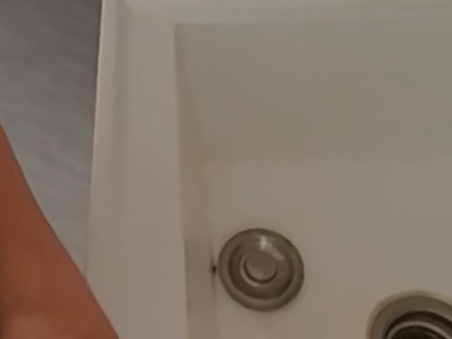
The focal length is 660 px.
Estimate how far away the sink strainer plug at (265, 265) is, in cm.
67.7
